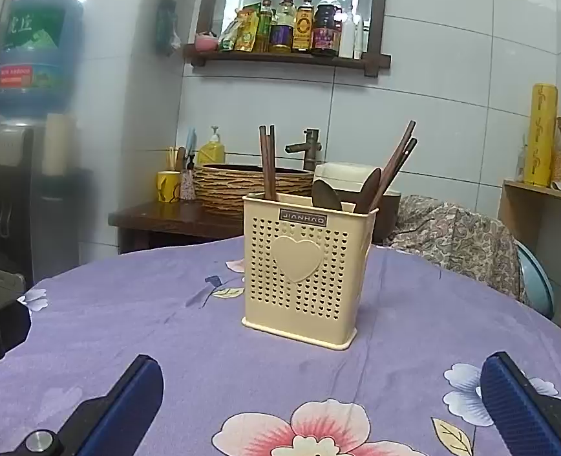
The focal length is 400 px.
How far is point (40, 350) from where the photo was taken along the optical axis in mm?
351

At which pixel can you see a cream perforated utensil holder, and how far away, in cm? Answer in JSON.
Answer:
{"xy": [306, 272], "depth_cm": 42.5}

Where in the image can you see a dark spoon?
[325, 198]

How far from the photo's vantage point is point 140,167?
1.280m

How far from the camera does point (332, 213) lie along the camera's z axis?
1.307 feet

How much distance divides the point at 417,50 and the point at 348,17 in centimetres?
29.0

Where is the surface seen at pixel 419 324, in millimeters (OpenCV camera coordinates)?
(184, 128, 494)

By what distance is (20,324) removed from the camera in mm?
137

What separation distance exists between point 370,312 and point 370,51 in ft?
3.664

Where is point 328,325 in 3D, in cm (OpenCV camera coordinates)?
(5.2, 10.8, 42.7)

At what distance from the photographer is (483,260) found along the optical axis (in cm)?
95.1

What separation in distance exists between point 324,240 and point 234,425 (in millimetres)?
205

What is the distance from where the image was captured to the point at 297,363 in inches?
15.52

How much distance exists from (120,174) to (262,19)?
741mm

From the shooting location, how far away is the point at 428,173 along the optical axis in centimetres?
139.6

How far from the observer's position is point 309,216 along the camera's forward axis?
0.409 meters

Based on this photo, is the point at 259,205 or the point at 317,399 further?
the point at 259,205

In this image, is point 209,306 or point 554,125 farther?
point 554,125
